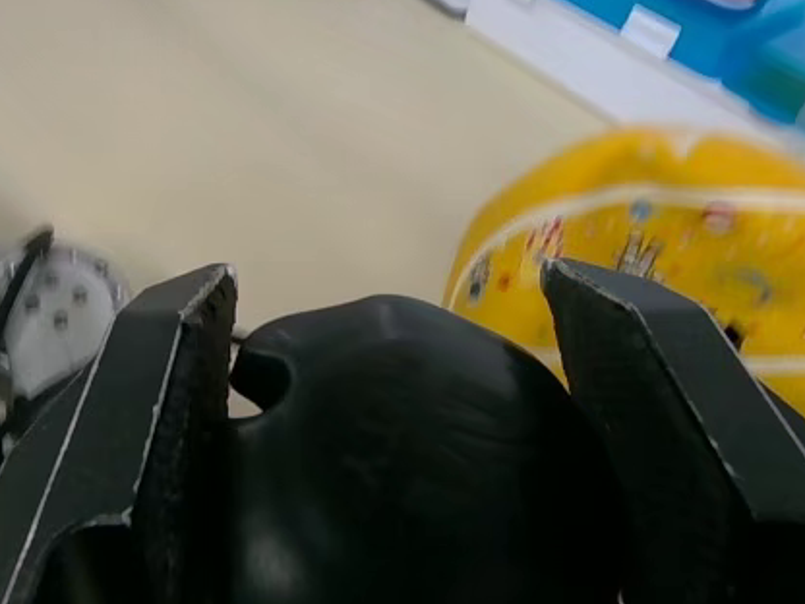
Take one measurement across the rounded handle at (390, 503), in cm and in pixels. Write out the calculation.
Actual size ≈ 3.9 cm
Edge pixels: (229, 503), (616, 503)
Size in pixels = 616 - 229 = 387 px
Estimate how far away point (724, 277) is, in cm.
27.2
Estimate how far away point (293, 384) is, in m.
0.076
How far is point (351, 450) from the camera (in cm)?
7.0
